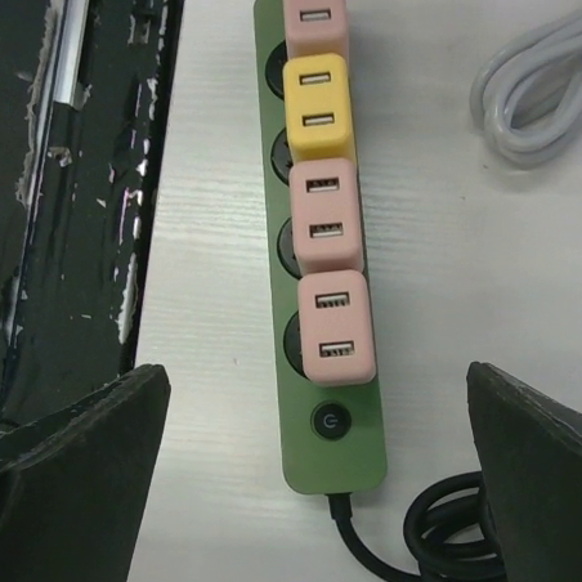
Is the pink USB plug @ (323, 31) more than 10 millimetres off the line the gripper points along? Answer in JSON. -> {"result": true}
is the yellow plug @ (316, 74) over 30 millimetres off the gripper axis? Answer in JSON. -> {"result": false}
